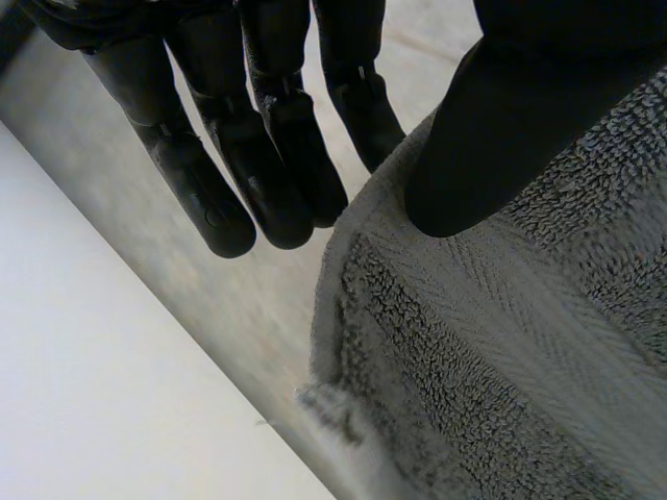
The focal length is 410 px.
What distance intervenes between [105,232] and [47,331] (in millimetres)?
254

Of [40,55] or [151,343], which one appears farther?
[40,55]

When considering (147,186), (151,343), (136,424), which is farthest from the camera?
(147,186)

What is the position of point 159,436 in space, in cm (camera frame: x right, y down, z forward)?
(-20.7, 21.8, 48.3)

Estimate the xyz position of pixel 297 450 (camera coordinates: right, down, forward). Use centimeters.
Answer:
(-4.9, 26.2, 54.1)

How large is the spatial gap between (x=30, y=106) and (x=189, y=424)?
2.443ft

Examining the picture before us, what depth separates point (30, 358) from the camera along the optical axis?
18.90 inches

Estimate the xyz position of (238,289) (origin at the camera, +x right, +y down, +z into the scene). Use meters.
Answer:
(-0.145, 0.054, 0.615)

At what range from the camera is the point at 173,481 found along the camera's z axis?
1.473 feet

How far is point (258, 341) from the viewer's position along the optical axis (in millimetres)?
587

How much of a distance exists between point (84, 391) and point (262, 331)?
0.226 metres

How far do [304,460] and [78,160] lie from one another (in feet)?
2.214

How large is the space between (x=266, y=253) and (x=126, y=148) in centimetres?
35.4

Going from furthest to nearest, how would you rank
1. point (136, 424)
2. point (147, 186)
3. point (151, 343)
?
point (147, 186) → point (151, 343) → point (136, 424)

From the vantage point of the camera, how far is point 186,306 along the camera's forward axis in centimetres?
64.9

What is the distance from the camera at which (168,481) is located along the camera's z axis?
0.447 m

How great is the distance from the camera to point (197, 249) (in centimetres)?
65.4

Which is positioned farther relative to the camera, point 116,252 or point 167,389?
point 116,252

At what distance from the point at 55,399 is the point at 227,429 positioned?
20.1 centimetres

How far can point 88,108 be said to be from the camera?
76.9 cm

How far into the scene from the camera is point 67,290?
59.1 centimetres

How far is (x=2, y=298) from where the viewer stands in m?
0.522

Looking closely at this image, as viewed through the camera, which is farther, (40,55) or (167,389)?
(40,55)
